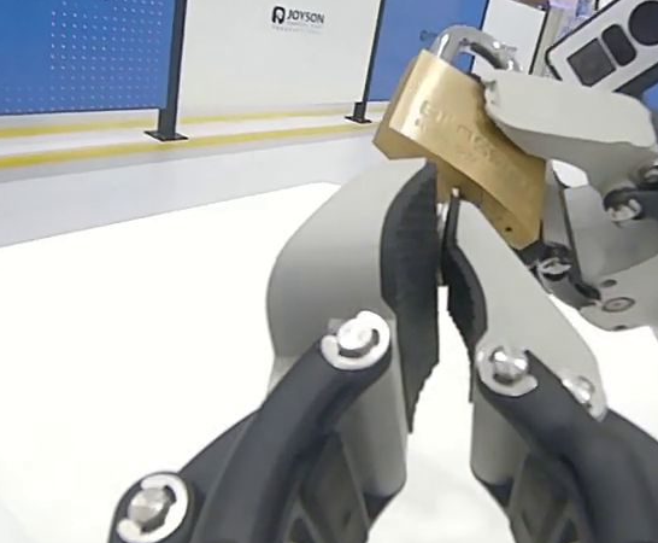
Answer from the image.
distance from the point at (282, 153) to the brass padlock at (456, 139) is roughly 2.8 m
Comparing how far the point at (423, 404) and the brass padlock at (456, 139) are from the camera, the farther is the point at (423, 404).
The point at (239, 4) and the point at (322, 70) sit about 0.7 m from each other.
